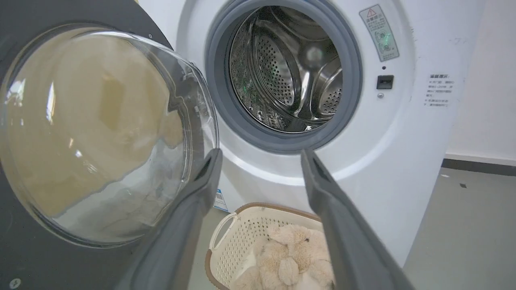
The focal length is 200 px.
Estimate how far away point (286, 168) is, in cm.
49.4
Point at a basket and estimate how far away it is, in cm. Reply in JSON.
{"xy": [259, 216], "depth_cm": 57.6}
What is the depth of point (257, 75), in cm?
82.1
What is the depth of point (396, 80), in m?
0.297
